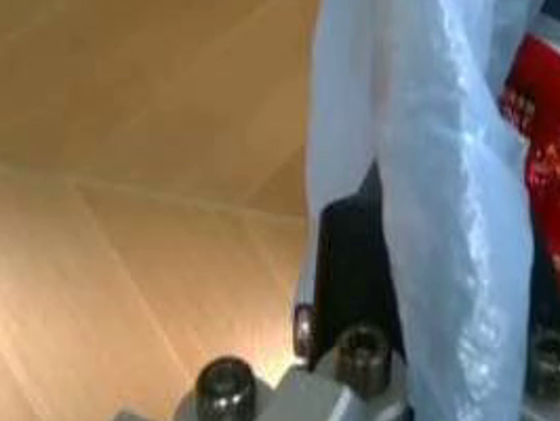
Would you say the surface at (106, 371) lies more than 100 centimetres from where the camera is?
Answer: nope
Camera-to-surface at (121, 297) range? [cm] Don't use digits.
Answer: eighty-two centimetres
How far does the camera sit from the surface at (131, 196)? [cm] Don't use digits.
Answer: eighty-four centimetres
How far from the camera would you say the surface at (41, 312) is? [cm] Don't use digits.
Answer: eighty centimetres
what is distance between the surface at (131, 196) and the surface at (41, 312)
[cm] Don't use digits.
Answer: fourteen centimetres
